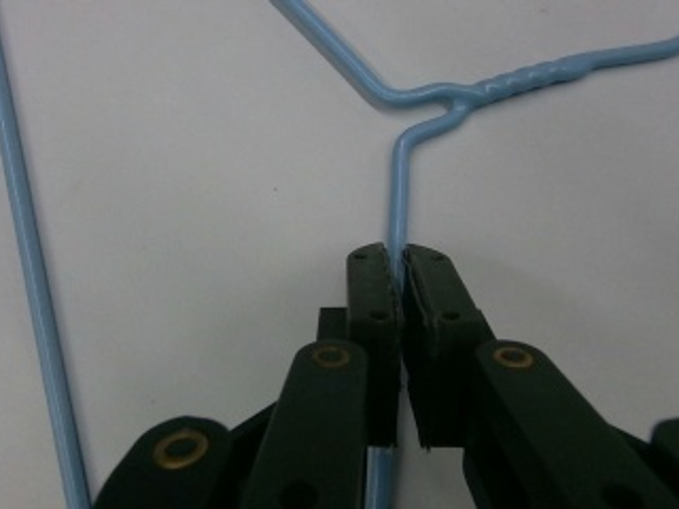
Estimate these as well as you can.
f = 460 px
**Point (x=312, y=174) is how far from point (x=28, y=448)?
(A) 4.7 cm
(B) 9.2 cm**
B

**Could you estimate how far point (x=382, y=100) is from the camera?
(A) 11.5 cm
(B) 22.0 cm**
A

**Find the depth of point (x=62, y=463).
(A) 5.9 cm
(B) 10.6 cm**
B

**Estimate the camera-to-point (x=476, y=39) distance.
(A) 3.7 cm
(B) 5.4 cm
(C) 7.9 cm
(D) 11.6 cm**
D

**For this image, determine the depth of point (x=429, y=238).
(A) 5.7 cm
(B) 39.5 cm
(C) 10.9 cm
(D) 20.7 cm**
C

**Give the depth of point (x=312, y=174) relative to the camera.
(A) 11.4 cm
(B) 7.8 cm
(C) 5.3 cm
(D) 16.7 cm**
A

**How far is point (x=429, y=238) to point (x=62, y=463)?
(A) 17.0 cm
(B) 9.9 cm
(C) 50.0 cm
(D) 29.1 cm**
B

